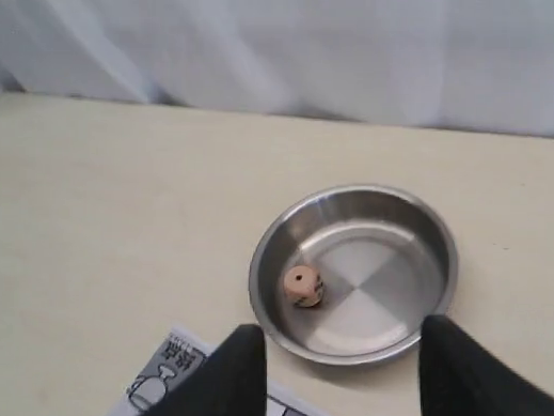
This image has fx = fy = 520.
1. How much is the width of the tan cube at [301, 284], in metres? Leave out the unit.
0.035
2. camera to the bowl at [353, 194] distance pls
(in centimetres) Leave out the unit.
49.7
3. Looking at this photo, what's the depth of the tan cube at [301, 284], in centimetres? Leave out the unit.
45.8
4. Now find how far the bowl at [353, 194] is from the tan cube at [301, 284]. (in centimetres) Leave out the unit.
10.3
